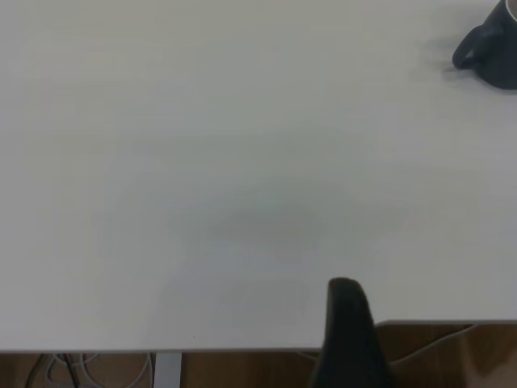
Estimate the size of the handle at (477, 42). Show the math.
Real span ≈ 5.6 cm
Opposite edges: (457, 67), (490, 27)
Span in pixels = √((490 - 457)² + (67 - 27)²) = 52 px
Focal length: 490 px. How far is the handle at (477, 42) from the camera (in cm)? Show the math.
Distance from the camera = focal length · real span / span in pixels = 490 · 5.6 / 52 = 52.8 cm
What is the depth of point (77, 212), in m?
0.512
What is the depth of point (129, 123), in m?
0.560
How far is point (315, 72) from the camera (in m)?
0.594
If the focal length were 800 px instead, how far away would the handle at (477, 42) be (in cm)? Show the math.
Distance from the camera = focal length · real span / span in pixels = 800 · 5.6 / 52 = 86.2 cm
